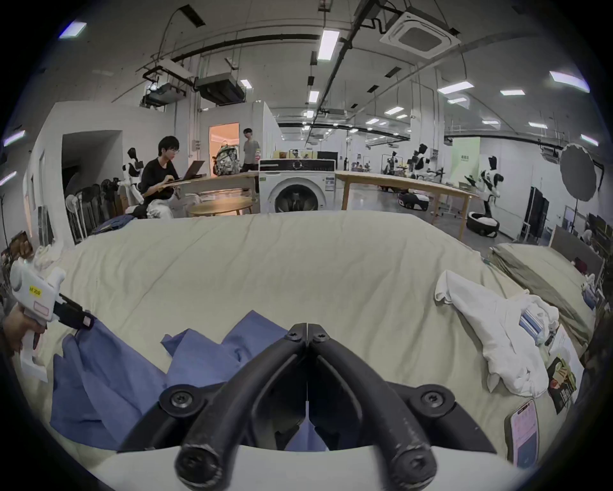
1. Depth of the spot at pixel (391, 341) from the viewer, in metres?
About 0.239 metres.
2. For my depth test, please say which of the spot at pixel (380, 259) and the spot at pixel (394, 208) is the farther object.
I think the spot at pixel (394, 208).
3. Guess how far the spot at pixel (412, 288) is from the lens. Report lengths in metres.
Around 0.348 metres.
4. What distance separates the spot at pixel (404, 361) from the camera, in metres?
Maybe 0.204 metres.
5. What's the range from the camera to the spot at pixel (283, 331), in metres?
About 0.266 metres from the camera.
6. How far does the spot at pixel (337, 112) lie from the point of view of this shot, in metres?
6.886 metres, roughly.
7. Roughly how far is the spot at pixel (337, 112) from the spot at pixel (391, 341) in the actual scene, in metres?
Estimated: 9.244 metres.
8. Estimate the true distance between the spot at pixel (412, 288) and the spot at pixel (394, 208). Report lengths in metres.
About 4.126 metres, straight-line.
